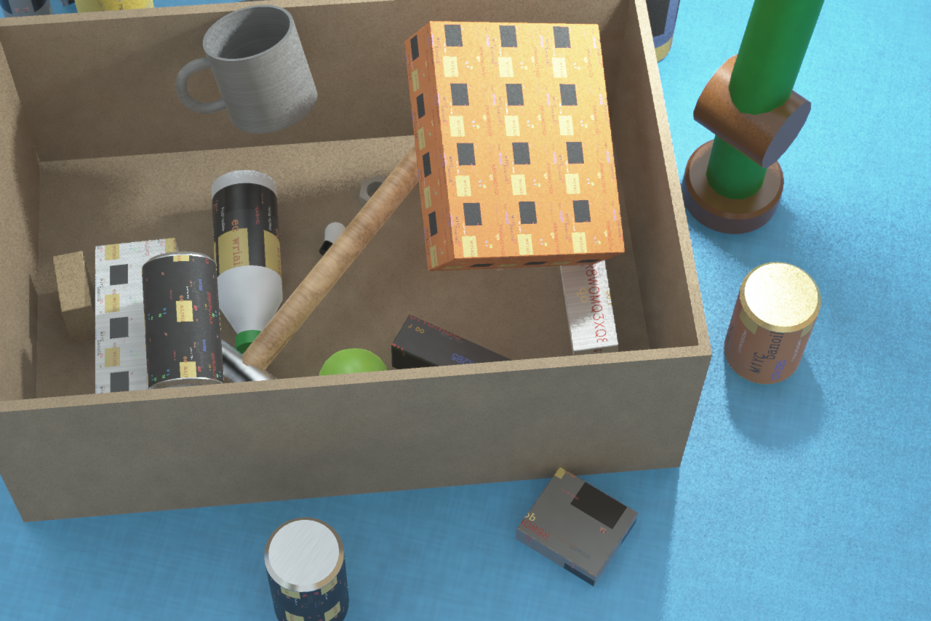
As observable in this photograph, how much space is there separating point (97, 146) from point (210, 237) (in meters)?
0.15

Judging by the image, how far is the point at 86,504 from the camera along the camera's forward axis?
1.63 meters

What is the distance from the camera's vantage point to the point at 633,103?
1729mm

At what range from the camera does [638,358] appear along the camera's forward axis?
4.905 feet

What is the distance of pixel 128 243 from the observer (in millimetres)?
1710

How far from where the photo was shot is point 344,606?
5.200 feet

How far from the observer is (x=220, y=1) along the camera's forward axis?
1948 millimetres

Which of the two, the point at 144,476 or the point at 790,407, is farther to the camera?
the point at 790,407

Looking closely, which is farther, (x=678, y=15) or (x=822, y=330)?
(x=678, y=15)

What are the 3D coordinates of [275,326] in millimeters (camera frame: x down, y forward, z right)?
(15, 1676, -174)

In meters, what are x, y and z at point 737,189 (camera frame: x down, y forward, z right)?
(-0.118, 1.779, 0.265)

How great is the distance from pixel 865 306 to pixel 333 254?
52.1cm

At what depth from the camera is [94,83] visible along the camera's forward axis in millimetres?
1736

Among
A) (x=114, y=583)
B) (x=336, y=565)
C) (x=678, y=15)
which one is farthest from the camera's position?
(x=678, y=15)

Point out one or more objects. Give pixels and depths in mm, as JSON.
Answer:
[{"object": "hammer", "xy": [321, 277], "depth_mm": 1688}]

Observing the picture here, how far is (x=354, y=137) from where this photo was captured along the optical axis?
1.86 meters

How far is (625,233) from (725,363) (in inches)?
6.64

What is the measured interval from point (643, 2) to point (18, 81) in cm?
59.0
